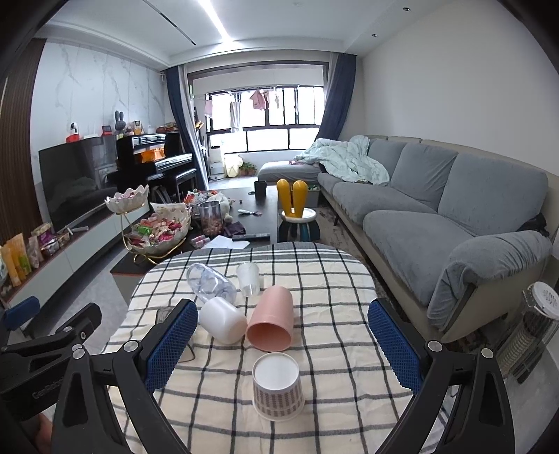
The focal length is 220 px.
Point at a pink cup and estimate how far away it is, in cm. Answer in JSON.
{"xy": [272, 335], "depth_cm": 33.4}
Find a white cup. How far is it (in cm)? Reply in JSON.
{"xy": [226, 323], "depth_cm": 31.3}
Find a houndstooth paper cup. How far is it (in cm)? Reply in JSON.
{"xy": [278, 399], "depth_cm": 19.0}
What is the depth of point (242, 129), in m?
4.158
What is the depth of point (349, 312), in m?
0.393
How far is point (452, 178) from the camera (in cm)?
105.8
